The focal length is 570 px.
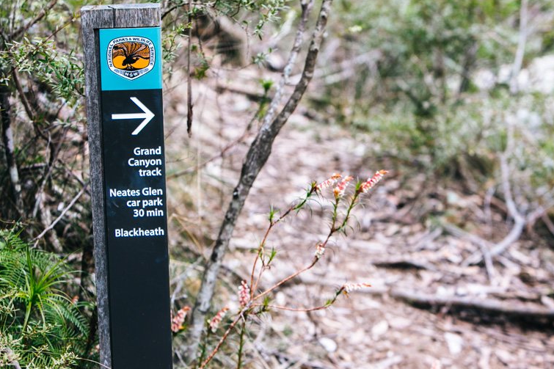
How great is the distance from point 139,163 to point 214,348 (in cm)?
143

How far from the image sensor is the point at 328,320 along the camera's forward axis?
14.1 ft

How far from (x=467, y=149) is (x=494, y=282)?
1712mm

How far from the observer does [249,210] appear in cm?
568

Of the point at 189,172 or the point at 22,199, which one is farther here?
the point at 189,172

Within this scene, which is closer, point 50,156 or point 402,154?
point 50,156

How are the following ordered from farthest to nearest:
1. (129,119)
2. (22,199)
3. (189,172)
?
(189,172), (22,199), (129,119)

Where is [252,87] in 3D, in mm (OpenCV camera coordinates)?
(-358, -1441, 8407)

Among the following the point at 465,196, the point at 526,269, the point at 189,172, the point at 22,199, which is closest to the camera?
the point at 22,199

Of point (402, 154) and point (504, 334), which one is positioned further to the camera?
point (402, 154)

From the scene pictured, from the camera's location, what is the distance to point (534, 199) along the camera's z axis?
5999mm

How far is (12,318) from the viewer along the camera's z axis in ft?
8.00

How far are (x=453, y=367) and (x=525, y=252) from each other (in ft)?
7.01

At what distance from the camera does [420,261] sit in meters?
5.29

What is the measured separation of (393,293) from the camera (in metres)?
4.74

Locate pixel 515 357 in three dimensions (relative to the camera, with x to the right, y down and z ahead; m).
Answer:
(1.76, 1.27, 4.20)

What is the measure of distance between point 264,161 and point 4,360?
4.36 feet

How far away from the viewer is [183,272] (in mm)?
3419

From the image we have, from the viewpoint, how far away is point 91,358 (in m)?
2.52

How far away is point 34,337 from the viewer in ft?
7.53

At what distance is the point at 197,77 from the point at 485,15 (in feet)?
17.7

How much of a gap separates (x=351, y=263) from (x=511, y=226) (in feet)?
6.94

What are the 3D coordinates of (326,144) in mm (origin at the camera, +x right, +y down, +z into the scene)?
(682, -560, 7832)
